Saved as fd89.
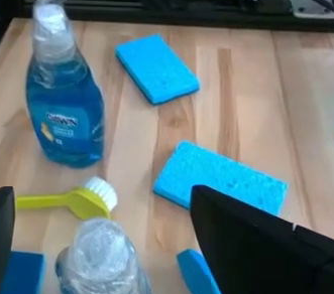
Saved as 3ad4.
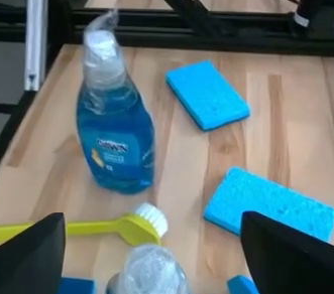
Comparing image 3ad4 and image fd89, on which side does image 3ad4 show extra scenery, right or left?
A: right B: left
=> B
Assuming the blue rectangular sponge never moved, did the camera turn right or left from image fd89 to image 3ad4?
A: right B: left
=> B
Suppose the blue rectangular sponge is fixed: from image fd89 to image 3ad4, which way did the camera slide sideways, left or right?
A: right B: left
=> B
